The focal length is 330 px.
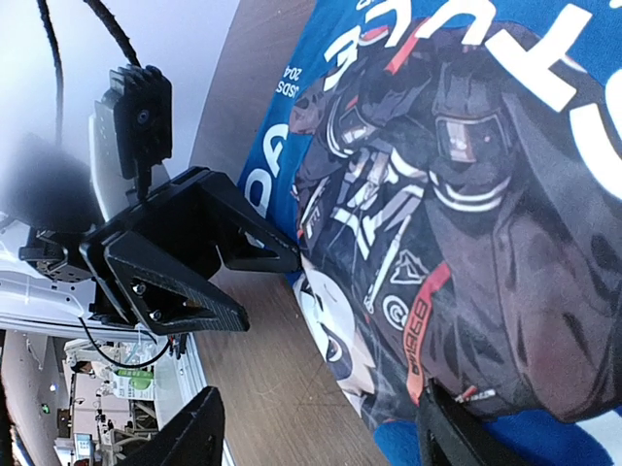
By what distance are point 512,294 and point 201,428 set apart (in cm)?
8.4

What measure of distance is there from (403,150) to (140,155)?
0.430ft

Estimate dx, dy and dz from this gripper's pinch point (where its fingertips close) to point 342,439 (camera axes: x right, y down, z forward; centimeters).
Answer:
(1.2, 4.8, 4.7)

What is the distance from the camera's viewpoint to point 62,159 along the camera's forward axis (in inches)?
6.96

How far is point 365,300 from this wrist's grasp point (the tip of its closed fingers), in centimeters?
3.8

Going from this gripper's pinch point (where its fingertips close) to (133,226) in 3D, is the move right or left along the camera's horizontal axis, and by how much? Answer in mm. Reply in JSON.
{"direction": "left", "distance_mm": 98}

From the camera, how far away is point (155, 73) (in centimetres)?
13.3

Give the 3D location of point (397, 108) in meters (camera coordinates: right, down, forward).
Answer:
(0.028, -0.042, 0.104)

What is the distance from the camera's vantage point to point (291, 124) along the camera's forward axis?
0.559 ft

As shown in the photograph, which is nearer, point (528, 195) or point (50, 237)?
point (528, 195)

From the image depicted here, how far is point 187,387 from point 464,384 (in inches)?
17.51

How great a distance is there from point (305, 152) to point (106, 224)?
4.61 inches

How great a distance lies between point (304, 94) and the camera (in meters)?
0.163

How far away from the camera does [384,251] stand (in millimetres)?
101

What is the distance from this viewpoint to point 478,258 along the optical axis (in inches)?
2.89

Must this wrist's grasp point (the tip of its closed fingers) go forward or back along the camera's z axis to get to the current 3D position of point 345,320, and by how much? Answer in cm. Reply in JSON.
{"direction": "forward", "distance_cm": 2.8}

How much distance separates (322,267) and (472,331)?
7.0 cm

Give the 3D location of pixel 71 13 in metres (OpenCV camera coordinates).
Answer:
(-0.450, -0.401, 0.395)

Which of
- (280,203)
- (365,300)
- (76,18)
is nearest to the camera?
(365,300)

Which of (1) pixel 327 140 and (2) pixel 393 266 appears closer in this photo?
(2) pixel 393 266

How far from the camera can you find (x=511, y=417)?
0.063 metres

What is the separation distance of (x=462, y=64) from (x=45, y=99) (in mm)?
684

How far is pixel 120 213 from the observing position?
16.7 centimetres

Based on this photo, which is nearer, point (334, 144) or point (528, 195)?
point (528, 195)

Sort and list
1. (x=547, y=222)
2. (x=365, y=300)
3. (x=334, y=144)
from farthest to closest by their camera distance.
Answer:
(x=334, y=144), (x=365, y=300), (x=547, y=222)

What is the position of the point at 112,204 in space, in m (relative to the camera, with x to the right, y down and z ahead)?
(-0.118, -0.015, 0.166)

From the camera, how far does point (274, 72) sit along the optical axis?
270mm
